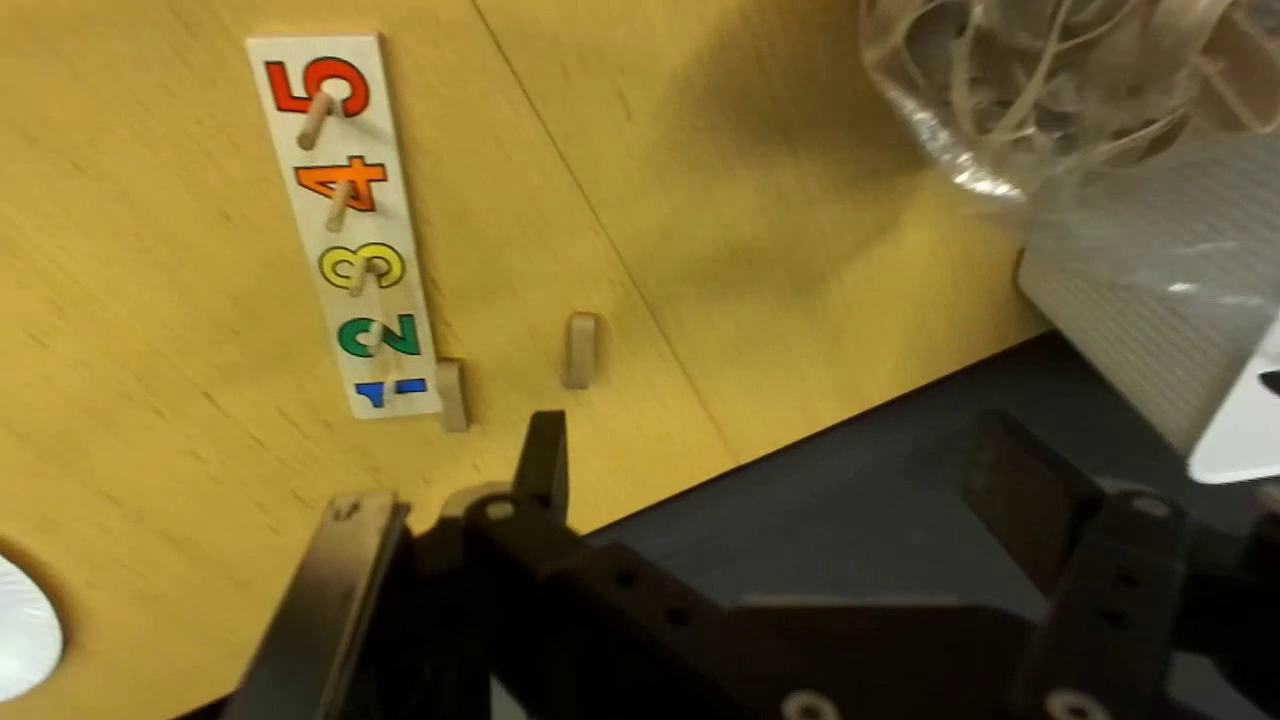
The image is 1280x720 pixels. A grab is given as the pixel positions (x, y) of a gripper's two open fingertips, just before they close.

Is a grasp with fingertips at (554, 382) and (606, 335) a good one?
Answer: No

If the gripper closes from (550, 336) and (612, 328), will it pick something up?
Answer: Yes

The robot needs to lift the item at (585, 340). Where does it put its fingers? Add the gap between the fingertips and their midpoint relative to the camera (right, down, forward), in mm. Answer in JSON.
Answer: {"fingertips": [[550, 350], [608, 347]], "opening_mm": 35, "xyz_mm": [-35, -6, 435]}

